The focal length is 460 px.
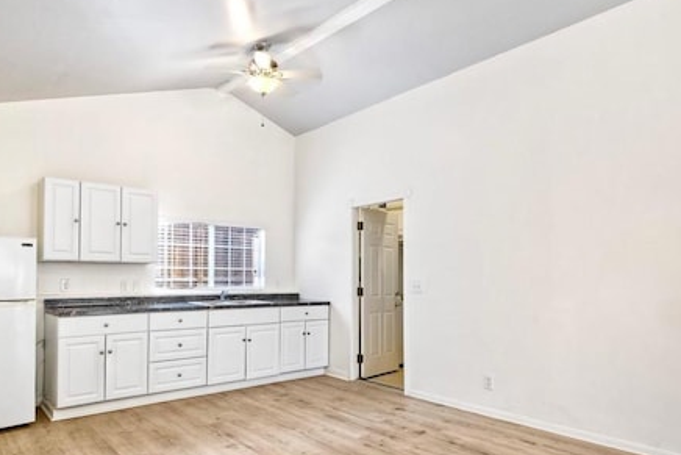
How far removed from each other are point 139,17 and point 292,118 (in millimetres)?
2925

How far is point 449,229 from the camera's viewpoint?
4598mm

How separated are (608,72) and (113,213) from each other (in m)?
4.30

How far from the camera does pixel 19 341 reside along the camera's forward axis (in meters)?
3.30

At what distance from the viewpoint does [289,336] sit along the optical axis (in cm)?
524

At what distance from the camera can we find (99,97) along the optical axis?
15.0 ft

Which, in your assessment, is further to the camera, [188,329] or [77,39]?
[188,329]

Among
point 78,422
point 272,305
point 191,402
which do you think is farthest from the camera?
point 272,305

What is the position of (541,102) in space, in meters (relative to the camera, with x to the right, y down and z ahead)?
(1.61, -1.01, 4.09)

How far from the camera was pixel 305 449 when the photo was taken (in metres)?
3.17

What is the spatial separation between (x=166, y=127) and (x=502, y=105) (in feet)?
11.3

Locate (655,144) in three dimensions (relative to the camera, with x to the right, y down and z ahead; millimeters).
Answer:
(2134, -553, 3526)

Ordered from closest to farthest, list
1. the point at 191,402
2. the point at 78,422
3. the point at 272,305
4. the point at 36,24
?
the point at 36,24 → the point at 78,422 → the point at 191,402 → the point at 272,305

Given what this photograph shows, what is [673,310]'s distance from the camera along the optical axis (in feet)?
11.0

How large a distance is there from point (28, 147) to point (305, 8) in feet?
9.29

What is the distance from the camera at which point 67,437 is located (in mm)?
3167

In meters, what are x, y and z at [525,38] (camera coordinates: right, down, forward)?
(1.48, -1.54, 4.13)

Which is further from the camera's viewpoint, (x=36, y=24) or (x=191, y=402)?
(x=191, y=402)

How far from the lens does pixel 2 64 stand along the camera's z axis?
3.13 metres

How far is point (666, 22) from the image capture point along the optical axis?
3541 millimetres

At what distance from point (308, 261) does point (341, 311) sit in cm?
86

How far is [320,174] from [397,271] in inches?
63.5

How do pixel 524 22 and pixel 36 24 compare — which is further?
pixel 524 22
